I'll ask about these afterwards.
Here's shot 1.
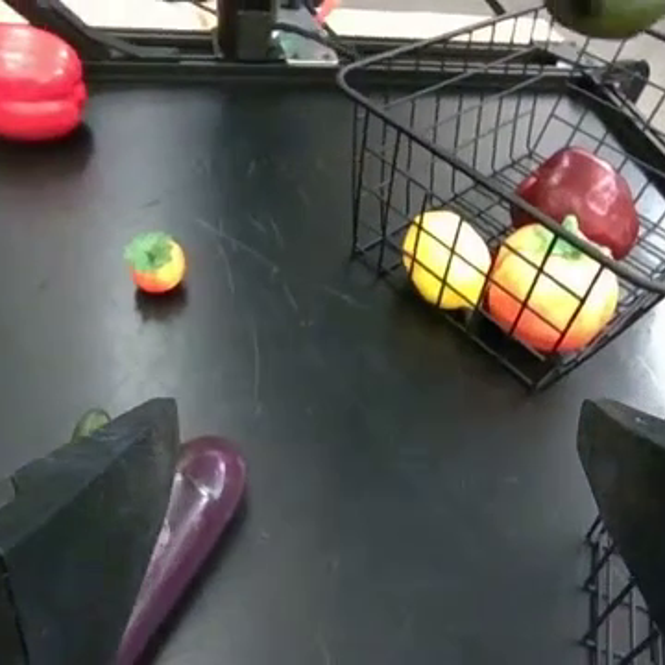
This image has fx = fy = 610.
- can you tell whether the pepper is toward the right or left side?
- left
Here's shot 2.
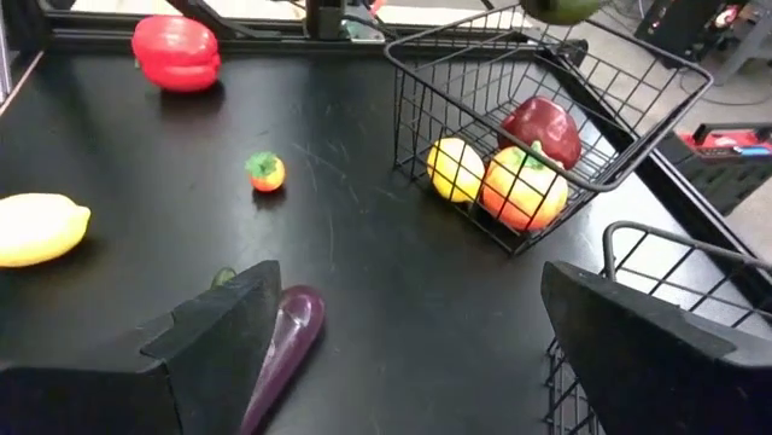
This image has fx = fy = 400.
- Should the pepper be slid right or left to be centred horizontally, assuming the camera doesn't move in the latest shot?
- right
